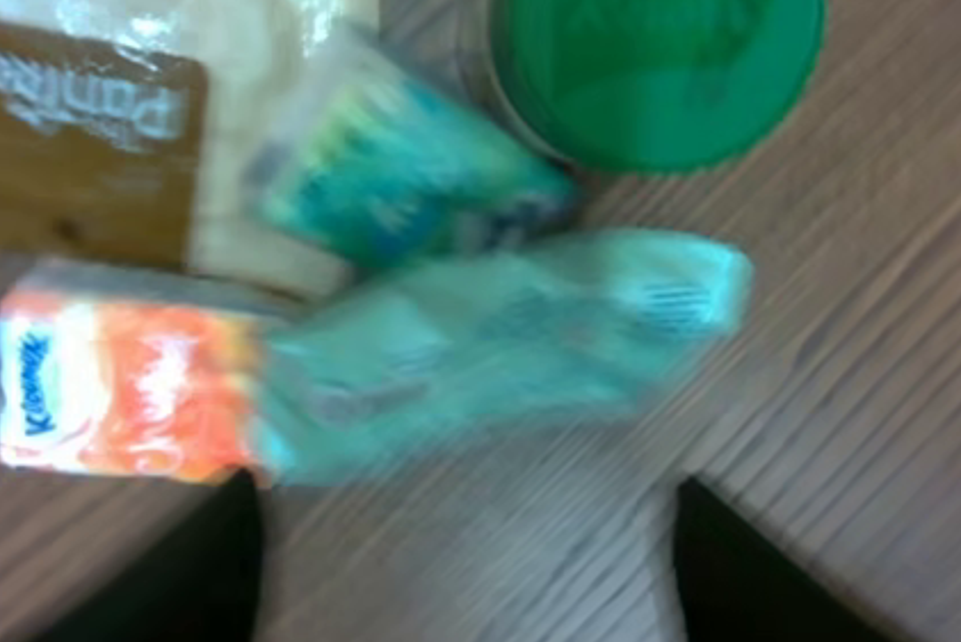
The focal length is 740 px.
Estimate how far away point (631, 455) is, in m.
0.25
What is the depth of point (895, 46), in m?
0.24
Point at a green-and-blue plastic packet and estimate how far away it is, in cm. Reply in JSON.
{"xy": [391, 179], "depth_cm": 21.0}
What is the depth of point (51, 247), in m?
0.21
